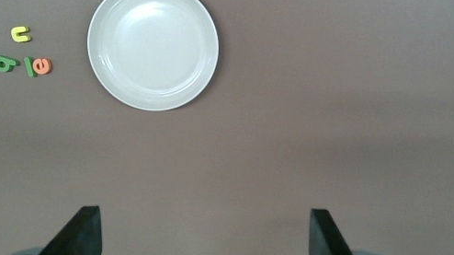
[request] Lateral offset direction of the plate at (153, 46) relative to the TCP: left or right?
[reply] From what I can see, left.
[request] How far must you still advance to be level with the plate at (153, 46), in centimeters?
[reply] About 41.0cm along the axis.
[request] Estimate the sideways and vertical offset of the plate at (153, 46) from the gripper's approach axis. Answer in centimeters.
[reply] Shift 11.0cm left and 7.7cm up.
